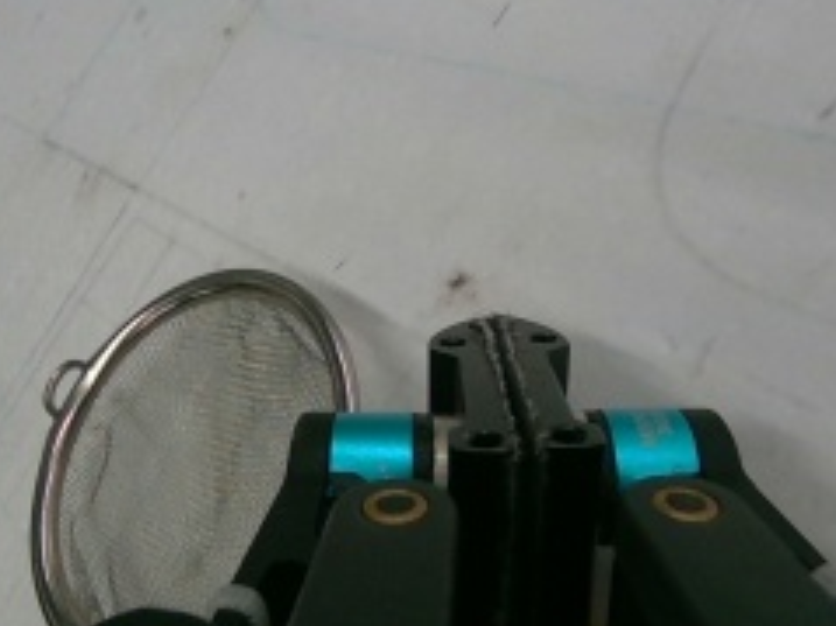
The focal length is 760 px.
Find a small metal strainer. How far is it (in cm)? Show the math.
Location: (187, 400)
Edge pixels: (46, 610), (281, 280)
Size in the image = √((281 - 46)² + (610 - 280)²) = 405 px
Actual size ≈ 7.1 cm
Distance = focal length · actual size / size in the image = 760 · 7.1 / 405 = 13.3 cm
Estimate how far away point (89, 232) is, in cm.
19.6
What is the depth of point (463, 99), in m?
0.14
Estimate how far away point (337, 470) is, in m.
0.08
